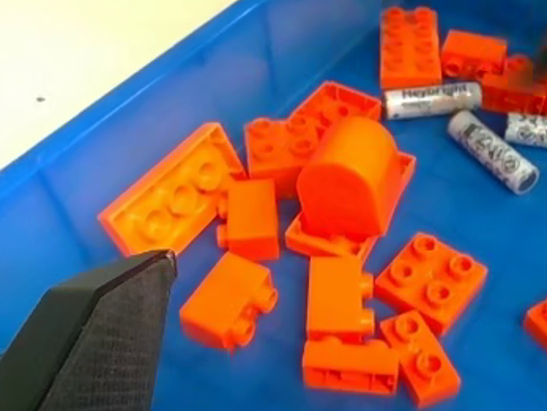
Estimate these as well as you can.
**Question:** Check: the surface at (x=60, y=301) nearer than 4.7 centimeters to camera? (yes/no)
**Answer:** no

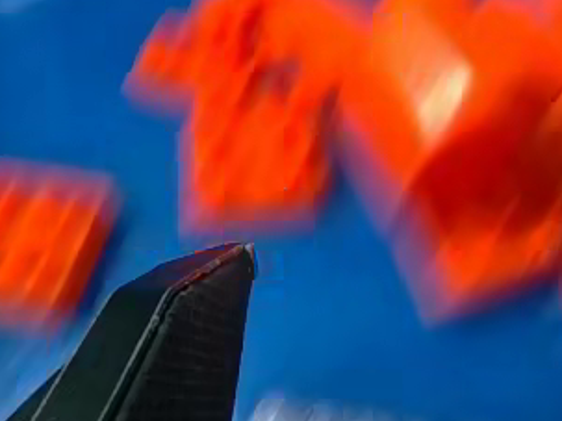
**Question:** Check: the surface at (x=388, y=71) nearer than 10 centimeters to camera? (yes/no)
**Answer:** no

